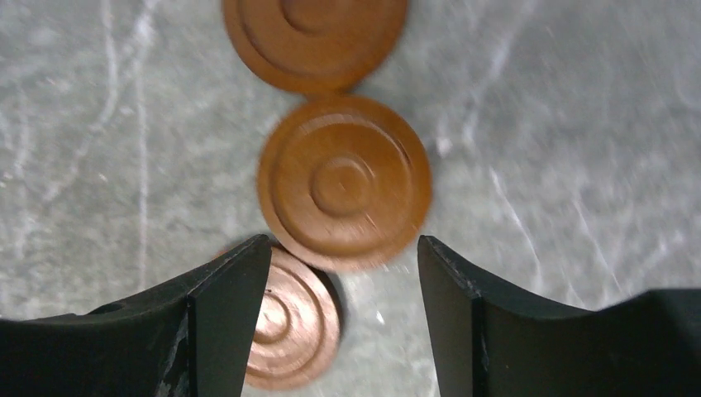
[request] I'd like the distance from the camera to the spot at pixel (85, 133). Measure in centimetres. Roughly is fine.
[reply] Roughly 25 centimetres
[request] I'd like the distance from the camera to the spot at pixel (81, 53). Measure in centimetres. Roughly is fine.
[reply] Roughly 24 centimetres
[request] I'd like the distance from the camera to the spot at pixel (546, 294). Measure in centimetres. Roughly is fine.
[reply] Roughly 22 centimetres
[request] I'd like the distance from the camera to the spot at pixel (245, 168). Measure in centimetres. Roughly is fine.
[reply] Roughly 24 centimetres
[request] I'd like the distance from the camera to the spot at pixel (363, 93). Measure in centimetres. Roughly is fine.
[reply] Roughly 22 centimetres
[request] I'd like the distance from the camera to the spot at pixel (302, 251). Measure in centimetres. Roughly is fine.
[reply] Roughly 23 centimetres
